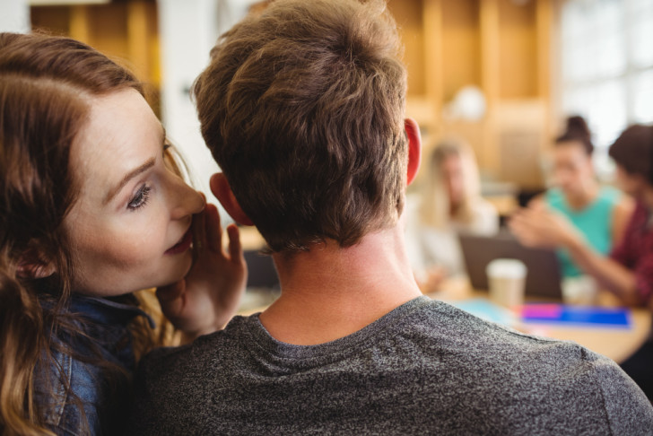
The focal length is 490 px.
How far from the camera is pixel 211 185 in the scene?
853 millimetres

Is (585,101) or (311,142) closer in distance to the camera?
(311,142)

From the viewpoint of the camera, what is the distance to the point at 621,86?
6219 millimetres

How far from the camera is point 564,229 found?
2.26 meters

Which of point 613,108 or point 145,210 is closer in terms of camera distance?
point 145,210

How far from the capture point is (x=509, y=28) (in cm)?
756

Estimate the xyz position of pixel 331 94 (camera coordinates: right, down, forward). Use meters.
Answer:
(0.01, -0.17, 0.68)

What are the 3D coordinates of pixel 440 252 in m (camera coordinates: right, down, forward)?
(0.81, 0.24, 3.46)

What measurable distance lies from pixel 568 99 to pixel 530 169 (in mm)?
1197

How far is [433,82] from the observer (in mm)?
7441

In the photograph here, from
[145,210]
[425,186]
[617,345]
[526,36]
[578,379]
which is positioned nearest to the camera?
[578,379]

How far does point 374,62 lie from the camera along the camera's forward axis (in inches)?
28.7

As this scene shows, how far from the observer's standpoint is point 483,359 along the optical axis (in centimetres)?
62

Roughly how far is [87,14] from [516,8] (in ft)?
21.0

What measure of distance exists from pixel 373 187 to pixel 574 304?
1891 millimetres

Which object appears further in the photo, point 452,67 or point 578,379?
point 452,67

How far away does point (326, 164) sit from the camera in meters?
0.69

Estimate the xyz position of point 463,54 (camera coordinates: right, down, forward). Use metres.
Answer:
(2.15, -2.58, 7.70)

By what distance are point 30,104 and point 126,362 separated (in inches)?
20.3

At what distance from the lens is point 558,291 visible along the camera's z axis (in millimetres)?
2203

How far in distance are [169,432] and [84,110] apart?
492mm

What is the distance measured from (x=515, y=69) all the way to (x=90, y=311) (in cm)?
796

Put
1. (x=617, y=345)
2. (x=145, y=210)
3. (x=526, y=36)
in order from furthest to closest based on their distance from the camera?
(x=526, y=36)
(x=617, y=345)
(x=145, y=210)
